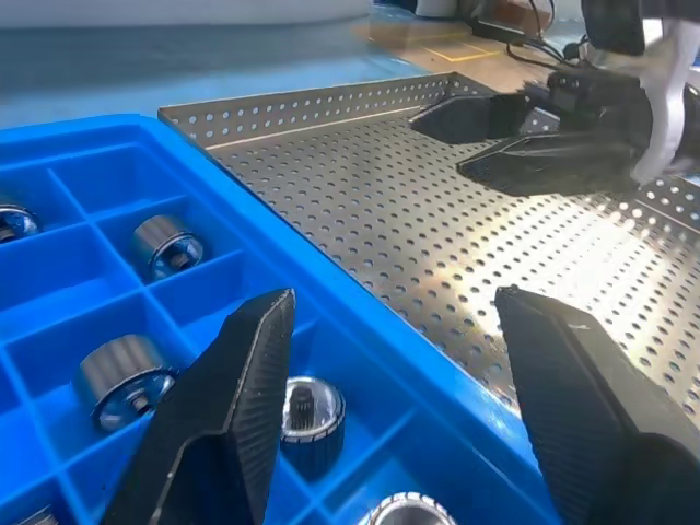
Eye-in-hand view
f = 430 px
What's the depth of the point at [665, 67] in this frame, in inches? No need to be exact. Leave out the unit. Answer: 8
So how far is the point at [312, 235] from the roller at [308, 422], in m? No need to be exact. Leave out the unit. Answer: 0.16
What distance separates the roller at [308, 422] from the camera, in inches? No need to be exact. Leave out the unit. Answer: 6
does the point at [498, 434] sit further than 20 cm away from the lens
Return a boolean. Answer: False
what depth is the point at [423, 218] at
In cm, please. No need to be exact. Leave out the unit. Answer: 34
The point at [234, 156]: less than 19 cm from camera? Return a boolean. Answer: False
